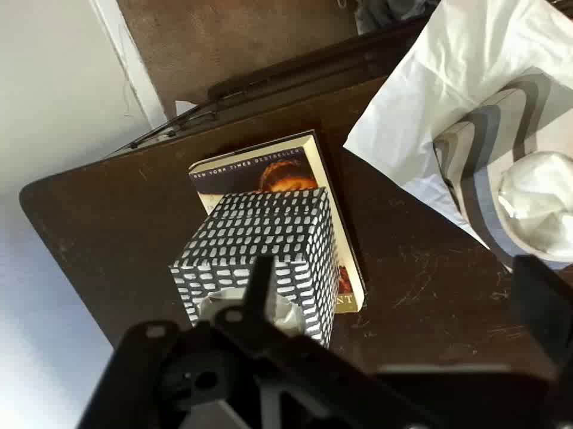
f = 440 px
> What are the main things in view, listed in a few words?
Two tissue boxes, a paperback book, white paper, a dark table
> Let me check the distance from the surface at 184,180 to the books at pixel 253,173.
around 12.5 centimeters
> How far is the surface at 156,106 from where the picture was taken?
around 119.2 centimeters
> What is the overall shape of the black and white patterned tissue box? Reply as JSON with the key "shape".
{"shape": "cube"}
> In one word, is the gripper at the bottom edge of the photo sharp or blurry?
Blurry
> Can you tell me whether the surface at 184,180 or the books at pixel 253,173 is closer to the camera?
the books at pixel 253,173
